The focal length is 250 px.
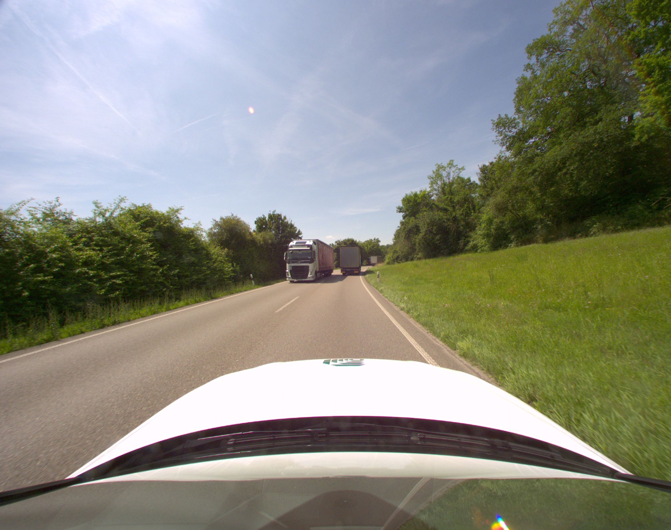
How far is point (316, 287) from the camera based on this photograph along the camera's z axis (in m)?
17.0

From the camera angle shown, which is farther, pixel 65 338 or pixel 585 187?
pixel 585 187

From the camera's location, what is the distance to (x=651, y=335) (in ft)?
12.8

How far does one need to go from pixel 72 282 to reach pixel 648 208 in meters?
29.5

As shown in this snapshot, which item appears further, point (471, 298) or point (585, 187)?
point (585, 187)

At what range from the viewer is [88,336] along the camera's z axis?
5.85 m

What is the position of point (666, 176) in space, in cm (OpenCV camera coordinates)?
(2121, -556, 1631)

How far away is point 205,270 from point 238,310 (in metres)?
7.85

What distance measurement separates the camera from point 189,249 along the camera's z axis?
14604 millimetres

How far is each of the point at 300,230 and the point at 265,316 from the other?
1187 inches

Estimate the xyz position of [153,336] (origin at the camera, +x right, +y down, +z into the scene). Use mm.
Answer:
(-4119, 1595, 5534)

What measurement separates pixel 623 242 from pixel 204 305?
1862 centimetres

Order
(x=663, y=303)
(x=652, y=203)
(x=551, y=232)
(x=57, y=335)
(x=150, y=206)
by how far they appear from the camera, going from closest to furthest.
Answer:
(x=663, y=303) → (x=57, y=335) → (x=150, y=206) → (x=652, y=203) → (x=551, y=232)

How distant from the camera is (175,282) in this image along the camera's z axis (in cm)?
1222

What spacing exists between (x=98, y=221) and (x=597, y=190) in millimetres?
32522

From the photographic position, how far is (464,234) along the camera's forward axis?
112ft

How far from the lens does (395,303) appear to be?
31.0 feet

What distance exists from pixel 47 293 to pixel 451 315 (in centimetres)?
1143

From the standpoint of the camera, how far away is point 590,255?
8955mm

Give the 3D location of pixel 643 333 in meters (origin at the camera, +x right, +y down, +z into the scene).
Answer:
(4.92, 1.12, 4.08)

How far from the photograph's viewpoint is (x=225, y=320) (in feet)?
23.6

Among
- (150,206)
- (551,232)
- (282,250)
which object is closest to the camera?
(150,206)

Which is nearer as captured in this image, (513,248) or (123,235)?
(123,235)
